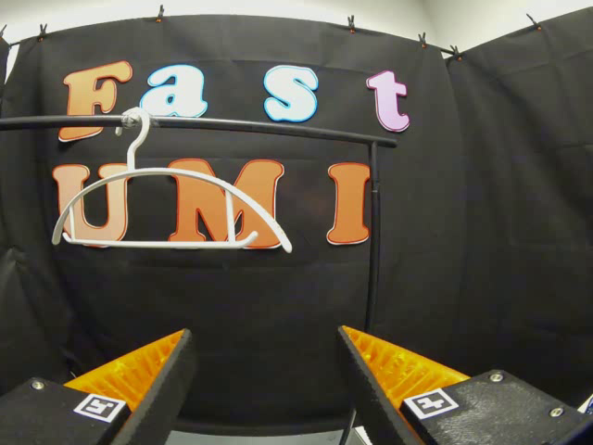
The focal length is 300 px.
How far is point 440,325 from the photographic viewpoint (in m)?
1.155

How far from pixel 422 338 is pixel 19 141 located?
6.282 ft

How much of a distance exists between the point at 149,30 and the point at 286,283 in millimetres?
1236

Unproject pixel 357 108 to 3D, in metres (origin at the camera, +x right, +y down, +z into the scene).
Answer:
(0.236, -0.471, 1.012)

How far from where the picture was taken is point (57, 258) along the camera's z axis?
847mm

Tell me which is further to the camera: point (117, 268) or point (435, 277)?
point (435, 277)

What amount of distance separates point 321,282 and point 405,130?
2.397 ft

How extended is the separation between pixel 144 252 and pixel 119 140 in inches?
17.65

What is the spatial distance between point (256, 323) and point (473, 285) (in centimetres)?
92.0

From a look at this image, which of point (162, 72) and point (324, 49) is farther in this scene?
point (324, 49)

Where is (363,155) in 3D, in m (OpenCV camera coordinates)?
(0.246, -0.269, 1.023)

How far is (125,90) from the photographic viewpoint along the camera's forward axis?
2.733ft

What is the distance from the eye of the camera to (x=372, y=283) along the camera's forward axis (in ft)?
1.815

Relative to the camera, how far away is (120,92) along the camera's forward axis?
0.829 meters

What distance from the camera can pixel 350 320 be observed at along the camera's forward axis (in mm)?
1048

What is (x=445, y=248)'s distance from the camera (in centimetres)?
112.8

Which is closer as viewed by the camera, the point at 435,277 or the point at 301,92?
the point at 301,92

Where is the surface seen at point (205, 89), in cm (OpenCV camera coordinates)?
(-31.1, -52.6, 90.2)

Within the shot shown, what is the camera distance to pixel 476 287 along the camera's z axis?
108.6 centimetres

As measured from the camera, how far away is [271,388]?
1.025 metres

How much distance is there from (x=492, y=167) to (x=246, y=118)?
1.007m
